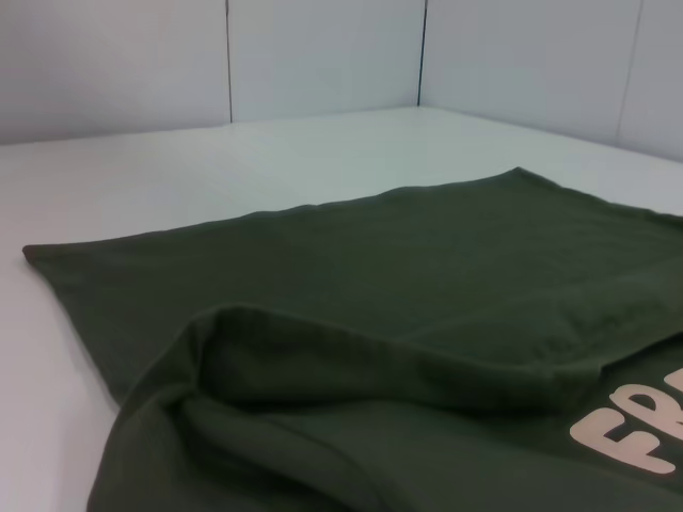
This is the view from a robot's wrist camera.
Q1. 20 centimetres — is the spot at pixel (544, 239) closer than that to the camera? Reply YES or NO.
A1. NO

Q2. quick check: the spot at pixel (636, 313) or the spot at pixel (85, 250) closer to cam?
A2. the spot at pixel (636, 313)

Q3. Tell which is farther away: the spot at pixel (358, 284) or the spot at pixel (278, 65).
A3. the spot at pixel (278, 65)

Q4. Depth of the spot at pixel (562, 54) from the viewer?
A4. ~97.4 centimetres

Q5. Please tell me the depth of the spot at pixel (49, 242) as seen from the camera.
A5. ~51.8 centimetres

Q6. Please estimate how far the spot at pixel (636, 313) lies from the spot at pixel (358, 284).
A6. ~17.9 centimetres

